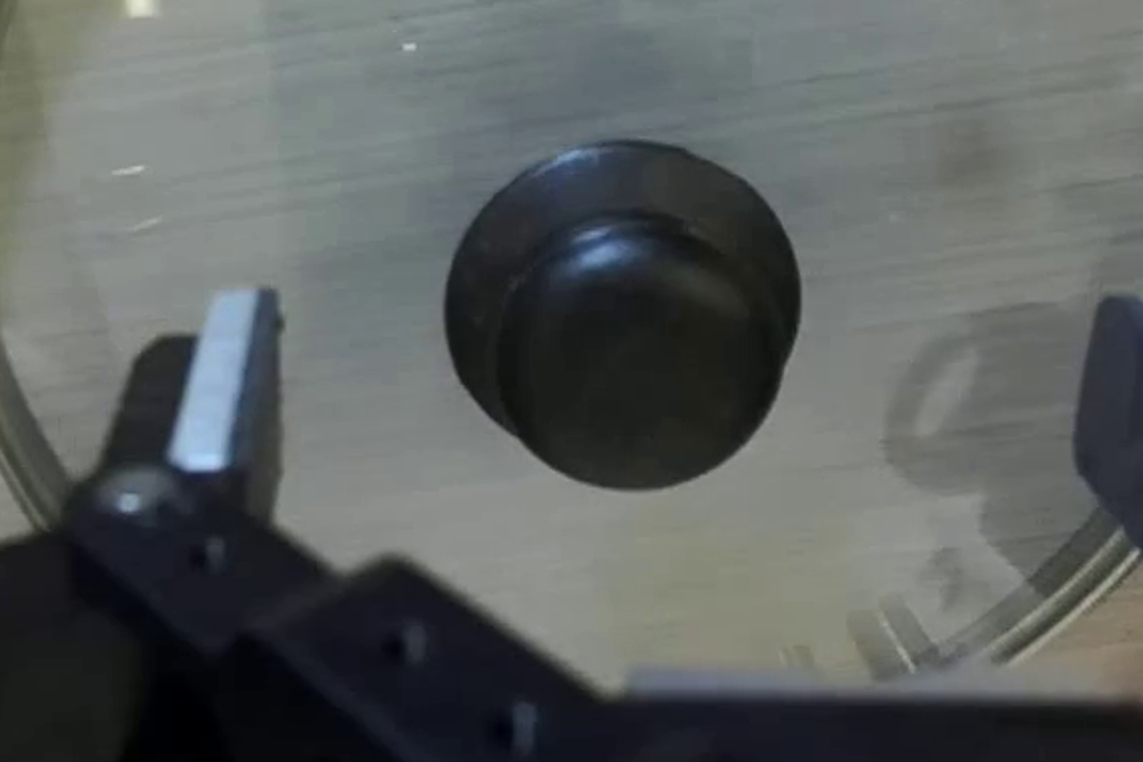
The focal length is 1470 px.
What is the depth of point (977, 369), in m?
0.289
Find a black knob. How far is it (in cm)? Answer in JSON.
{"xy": [624, 269], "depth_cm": 23.0}
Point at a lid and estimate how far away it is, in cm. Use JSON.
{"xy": [624, 3], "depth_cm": 26.8}
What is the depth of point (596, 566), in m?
0.306
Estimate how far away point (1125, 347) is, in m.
0.153
